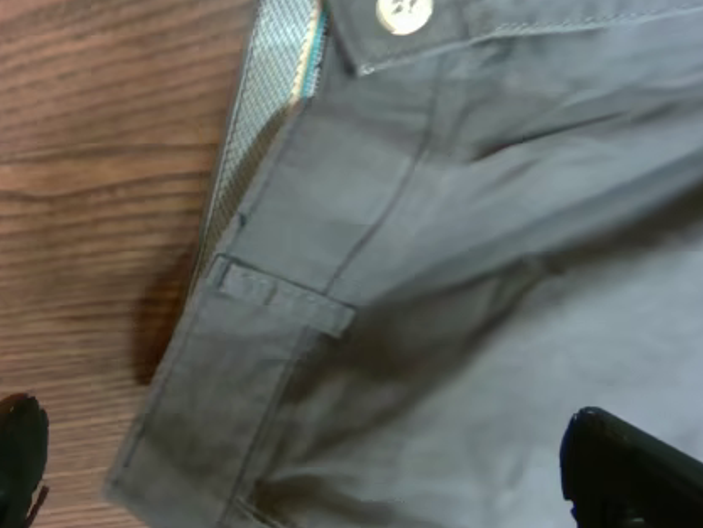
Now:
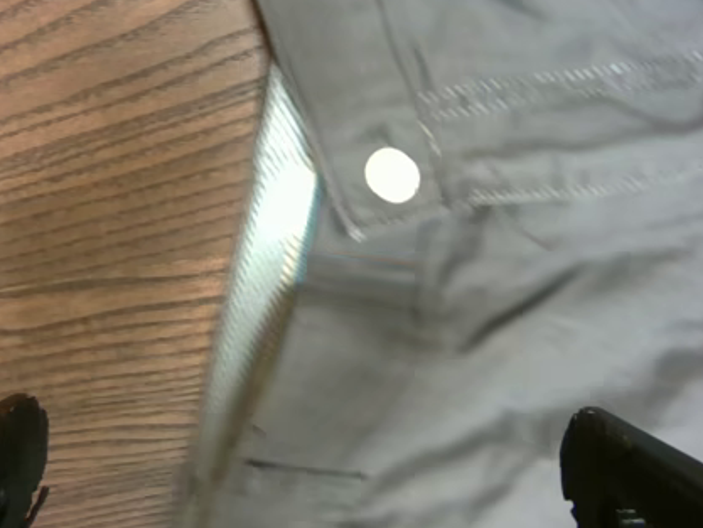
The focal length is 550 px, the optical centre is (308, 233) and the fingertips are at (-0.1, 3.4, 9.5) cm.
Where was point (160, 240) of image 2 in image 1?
[188, 105]
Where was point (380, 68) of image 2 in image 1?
out of view
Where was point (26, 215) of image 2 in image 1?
[50, 75]
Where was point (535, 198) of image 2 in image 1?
[565, 28]
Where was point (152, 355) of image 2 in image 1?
[179, 227]
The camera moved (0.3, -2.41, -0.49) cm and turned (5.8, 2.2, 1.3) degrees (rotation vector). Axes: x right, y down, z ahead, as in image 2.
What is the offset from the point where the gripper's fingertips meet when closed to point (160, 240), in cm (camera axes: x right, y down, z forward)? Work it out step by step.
Match in image 1: (188, 105)
Lens distortion: small
With the camera's turn undone = (188, 105) rotated by (-5.8, -2.2, -1.3) degrees = (166, 165)
Disparity in y = 165 - 240 = -75 px
Pixels from centre = 165 - 233 = -68 px
Depth = (focal length * move down - pixels from centre * move ahead) / disparity = (550 * (-2.41) - (-68) * (-0.49)) / (-75) = (-1325.5 - 33.32) / (-75) = -1358.82 / (-75) = 18.1 cm
Right of the camera = (x - centre x) * depth / focal length = (160 - 308) * 18.1 / 550 = -4.9 cm
Down from the camera = (y - centre y) * depth / focal length = (240 - 233) * 18.1 / 550 = 0.2 cm
From the fingertips = (right, down, depth) - fingertips = (-4.9, 0.2, 18.1) - (-0.1, 3.4, 9.5) = (-4.8, -3.2, 8.6) cm
If I closed now, would that point be between the fingertips? no
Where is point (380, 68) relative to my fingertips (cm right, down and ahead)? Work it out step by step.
Match in image 1: out of view, so can't triangulate
Depth ~ 17.8 cm
Right of the camera = (x - centre x) * depth / focal length = (380 - 308) * 17.8 / 550 = 2.3 cm
Down from the camera = (y - centre y) * depth / focal length = (68 - 233) * 17.8 / 550 = -5.3 cm
From the fingertips = (right, down, depth) - fingertips = (2.3, -5.3, 17.8) - (-0.1, 3.4, 9.5) = (2.4, -8.7, 8.3) cm
If I closed now, would that point be between the fingertips? no
